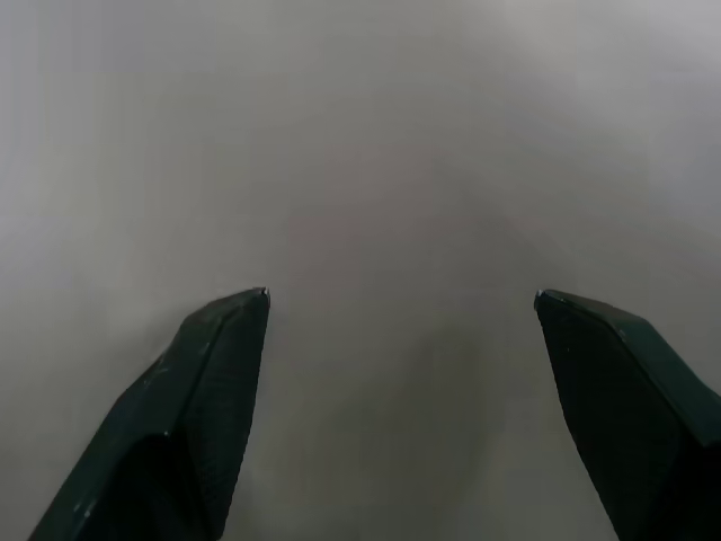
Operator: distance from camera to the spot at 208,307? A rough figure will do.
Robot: about 8 centimeters
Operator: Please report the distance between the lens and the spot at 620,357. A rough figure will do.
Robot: about 7 centimeters
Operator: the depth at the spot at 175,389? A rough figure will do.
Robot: about 6 centimeters
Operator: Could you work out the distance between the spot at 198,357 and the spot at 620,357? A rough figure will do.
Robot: about 6 centimeters
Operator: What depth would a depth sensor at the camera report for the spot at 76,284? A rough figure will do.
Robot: about 10 centimeters
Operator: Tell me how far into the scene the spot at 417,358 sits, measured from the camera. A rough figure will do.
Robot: about 10 centimeters
